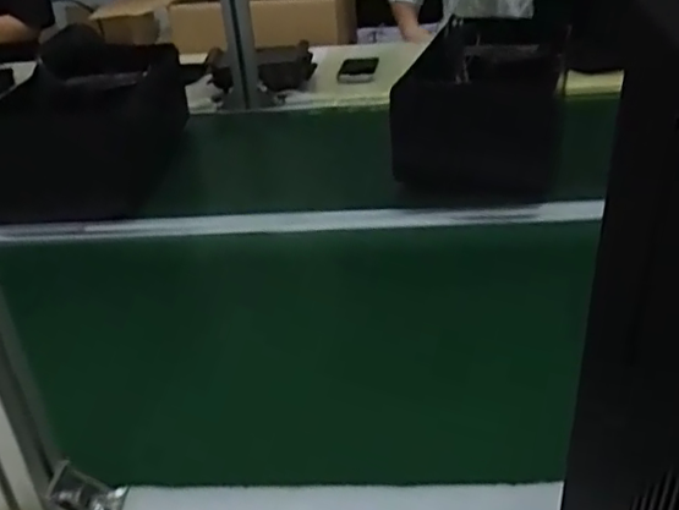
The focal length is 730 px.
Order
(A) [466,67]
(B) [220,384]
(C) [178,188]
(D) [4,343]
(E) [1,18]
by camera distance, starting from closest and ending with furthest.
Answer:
(D) [4,343]
(B) [220,384]
(A) [466,67]
(C) [178,188]
(E) [1,18]

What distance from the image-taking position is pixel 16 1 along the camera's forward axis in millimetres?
1697

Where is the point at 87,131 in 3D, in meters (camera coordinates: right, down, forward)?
(-0.336, -0.165, 0.981)

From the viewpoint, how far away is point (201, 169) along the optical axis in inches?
49.05

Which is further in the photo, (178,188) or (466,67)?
(178,188)

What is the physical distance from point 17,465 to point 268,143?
0.866 metres

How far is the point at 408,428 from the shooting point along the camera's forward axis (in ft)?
2.283

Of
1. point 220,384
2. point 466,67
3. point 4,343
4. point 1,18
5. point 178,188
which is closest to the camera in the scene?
point 4,343

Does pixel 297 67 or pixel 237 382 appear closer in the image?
pixel 237 382

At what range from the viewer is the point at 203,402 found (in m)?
0.645

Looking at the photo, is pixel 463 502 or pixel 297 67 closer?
pixel 463 502

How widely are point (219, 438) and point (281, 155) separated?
2.401ft

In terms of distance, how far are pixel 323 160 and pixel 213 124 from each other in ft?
0.665

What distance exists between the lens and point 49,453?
50.1 cm

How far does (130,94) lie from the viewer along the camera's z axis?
0.998m

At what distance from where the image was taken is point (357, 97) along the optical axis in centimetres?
128.0

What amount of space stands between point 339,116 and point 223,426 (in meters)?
0.752

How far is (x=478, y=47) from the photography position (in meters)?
1.028

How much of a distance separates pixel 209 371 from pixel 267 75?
2.672ft

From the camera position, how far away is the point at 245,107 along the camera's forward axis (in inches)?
49.11

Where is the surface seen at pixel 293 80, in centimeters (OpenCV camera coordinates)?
(-8.4, -31.7, 133.2)

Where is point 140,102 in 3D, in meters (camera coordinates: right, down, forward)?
(-0.276, -0.212, 1.020)

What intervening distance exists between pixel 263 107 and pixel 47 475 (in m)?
0.861
